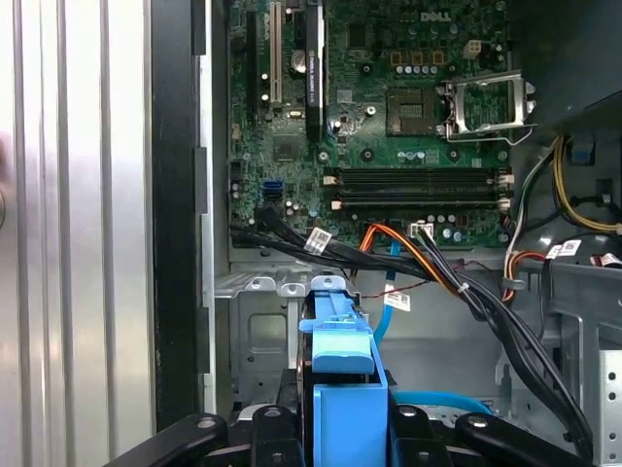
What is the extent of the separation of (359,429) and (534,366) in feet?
0.583

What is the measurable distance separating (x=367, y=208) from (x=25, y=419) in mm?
368

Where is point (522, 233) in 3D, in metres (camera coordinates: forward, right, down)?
(0.329, 0.183, -0.003)

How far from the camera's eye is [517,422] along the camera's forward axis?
0.327 meters

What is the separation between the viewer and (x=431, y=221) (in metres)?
0.324

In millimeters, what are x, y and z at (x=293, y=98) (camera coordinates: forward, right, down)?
(334, -13, -121)

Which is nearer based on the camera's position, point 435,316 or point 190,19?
point 190,19

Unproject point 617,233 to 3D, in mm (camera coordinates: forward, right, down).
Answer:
(289, 234, -4)

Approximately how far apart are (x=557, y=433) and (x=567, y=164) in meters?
0.226

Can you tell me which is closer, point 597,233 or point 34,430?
point 597,233

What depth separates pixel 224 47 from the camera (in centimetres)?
31.7

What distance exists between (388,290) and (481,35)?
23.9 cm

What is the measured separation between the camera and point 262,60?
0.329 m

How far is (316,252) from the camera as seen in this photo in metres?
0.269

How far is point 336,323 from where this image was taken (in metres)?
0.135

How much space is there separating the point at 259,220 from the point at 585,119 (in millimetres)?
251

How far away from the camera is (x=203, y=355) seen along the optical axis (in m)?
0.183

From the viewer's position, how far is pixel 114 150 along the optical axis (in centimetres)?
35.4

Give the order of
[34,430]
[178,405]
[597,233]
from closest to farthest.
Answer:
1. [178,405]
2. [597,233]
3. [34,430]

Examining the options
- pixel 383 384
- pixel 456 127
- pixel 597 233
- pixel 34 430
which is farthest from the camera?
pixel 34 430

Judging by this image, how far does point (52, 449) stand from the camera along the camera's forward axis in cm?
35.3

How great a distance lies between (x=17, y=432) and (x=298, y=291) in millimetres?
345

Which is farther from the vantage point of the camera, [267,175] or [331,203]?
[267,175]
